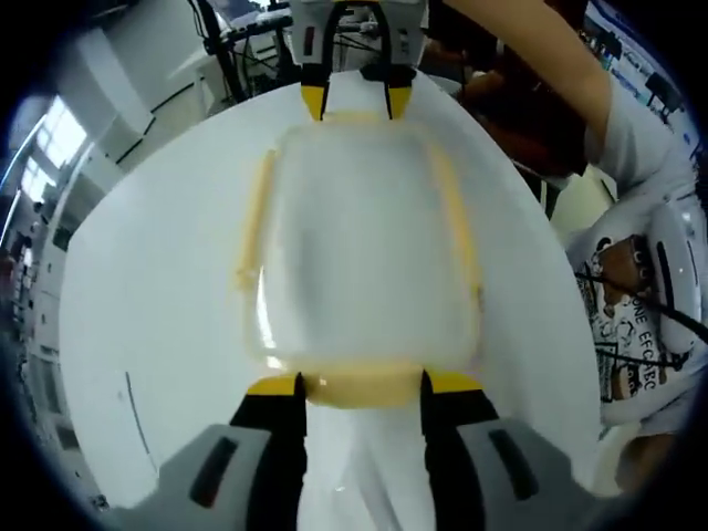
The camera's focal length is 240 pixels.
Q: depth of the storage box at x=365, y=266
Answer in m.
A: Estimated at 0.191 m.
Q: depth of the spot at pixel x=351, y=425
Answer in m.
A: Estimated at 0.153 m.
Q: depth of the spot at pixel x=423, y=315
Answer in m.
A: Estimated at 0.174 m.
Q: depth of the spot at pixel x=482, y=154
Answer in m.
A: Estimated at 0.234 m.
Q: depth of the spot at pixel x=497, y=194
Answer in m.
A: Estimated at 0.214 m.
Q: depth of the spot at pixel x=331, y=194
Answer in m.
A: Estimated at 0.216 m.
